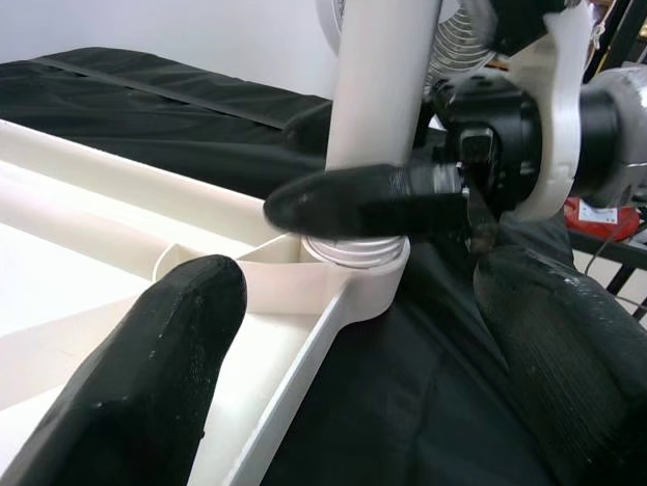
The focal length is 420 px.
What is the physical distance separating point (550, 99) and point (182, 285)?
0.14 meters

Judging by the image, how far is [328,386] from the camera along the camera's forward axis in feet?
0.59

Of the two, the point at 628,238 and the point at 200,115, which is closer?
the point at 200,115

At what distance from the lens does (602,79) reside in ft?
0.55

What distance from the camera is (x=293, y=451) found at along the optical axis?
0.515 feet

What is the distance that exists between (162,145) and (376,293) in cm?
21.1

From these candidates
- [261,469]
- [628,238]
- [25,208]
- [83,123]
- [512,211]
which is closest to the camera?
[261,469]

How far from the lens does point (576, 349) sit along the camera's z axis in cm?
6.4

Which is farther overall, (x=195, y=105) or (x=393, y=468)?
(x=195, y=105)

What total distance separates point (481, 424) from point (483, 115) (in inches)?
5.12

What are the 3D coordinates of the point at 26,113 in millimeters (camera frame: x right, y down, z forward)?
(-241, -105, 331)

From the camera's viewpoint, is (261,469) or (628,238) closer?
(261,469)

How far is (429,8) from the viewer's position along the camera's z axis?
15.7 cm

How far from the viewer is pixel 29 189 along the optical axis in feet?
0.79

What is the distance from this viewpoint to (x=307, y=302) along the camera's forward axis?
0.663 ft

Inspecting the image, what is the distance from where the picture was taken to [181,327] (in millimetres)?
66

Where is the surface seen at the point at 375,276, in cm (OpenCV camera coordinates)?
(2.5, 1.6, 20.2)

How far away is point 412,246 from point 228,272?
192mm

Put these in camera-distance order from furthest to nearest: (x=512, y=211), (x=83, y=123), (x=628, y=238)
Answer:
(x=628, y=238) → (x=83, y=123) → (x=512, y=211)

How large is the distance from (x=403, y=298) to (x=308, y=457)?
0.10m

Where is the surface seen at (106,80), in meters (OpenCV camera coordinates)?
(-0.219, -0.164, 0.412)

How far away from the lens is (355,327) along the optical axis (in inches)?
8.26

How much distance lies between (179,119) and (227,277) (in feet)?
1.02
